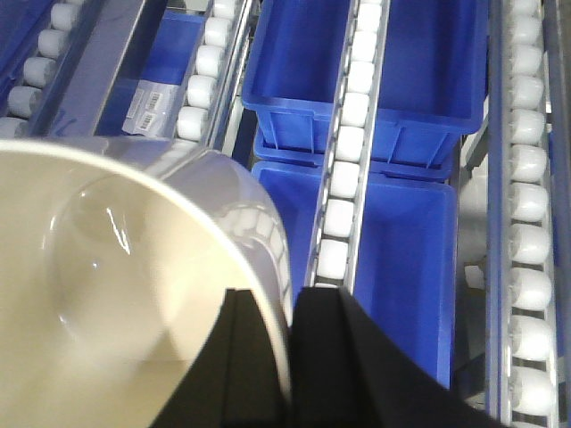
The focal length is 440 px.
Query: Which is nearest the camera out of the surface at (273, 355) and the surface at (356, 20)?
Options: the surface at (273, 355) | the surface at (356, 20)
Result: the surface at (273, 355)
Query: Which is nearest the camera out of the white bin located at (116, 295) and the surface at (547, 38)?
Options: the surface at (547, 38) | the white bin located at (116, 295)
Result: the white bin located at (116, 295)
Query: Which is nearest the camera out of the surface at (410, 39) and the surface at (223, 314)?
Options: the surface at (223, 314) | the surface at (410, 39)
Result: the surface at (223, 314)
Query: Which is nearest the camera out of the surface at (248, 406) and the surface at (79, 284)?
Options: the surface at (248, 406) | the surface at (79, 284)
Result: the surface at (248, 406)
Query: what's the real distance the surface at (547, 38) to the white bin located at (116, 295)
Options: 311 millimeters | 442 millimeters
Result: 442 millimeters
